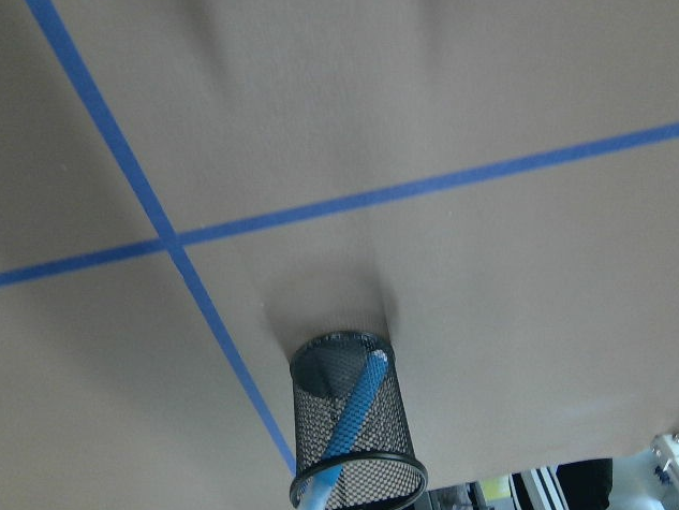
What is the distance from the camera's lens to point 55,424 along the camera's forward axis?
40.2 centimetres

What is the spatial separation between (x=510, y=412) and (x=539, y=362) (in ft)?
0.262

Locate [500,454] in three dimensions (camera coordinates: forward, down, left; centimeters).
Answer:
(52.7, 21.2, -17.1)

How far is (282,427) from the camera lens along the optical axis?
1.454ft

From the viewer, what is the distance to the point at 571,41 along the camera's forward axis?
0.778 feet

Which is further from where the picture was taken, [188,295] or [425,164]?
[188,295]

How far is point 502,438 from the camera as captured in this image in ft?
1.655

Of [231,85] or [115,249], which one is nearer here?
[231,85]

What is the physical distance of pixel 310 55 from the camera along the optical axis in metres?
0.229

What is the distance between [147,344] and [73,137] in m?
0.160

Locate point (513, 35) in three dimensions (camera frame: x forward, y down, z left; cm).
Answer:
(23.3, -10.3, -8.2)

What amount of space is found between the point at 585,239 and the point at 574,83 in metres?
0.116

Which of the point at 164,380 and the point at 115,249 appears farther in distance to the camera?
the point at 164,380

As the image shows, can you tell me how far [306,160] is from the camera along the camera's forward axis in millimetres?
266

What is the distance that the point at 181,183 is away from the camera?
267mm

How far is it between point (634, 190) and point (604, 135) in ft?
0.170

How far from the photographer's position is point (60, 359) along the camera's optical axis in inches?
13.75

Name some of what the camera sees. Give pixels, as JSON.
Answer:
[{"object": "mesh cup", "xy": [395, 431]}]
